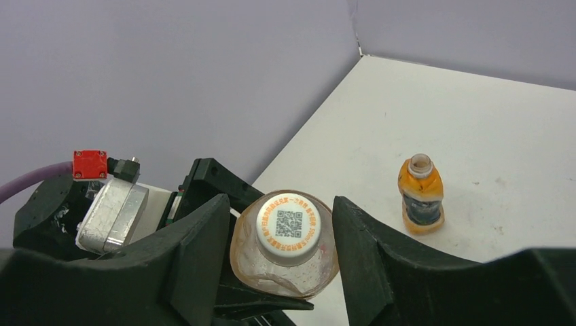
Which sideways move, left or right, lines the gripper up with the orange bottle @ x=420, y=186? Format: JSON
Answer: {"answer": "right"}
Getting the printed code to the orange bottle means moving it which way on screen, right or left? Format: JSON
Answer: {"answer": "right"}
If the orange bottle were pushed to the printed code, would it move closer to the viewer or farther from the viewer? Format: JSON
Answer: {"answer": "closer"}
